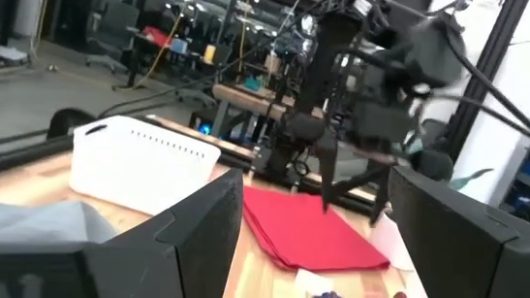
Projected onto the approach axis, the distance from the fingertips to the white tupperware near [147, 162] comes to 0.29m.
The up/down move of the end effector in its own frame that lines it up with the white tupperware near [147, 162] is 0.14m down.
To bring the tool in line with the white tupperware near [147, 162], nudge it left.
